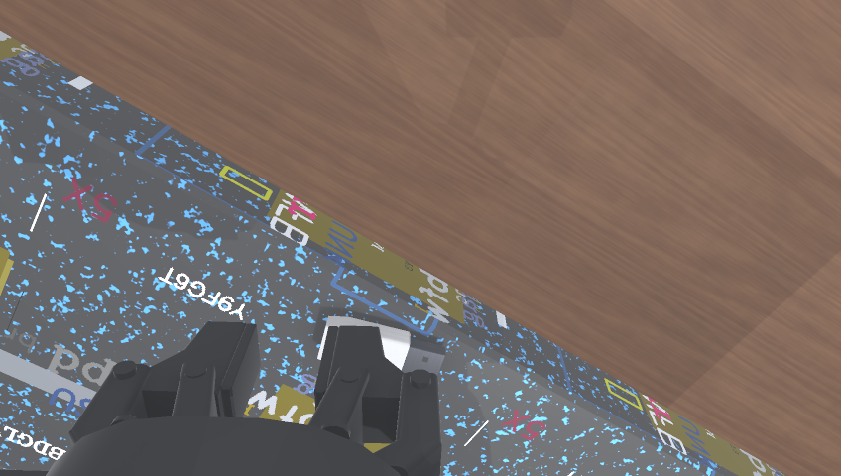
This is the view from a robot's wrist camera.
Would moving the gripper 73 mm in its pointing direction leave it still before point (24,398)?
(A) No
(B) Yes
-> A
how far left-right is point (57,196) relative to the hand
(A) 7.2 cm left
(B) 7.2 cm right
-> A
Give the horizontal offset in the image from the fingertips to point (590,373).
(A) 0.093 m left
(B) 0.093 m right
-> B
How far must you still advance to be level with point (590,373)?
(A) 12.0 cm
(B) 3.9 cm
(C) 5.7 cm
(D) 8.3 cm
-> C
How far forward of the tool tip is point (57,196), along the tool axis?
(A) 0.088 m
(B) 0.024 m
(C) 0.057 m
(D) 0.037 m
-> D
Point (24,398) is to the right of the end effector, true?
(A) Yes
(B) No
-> B
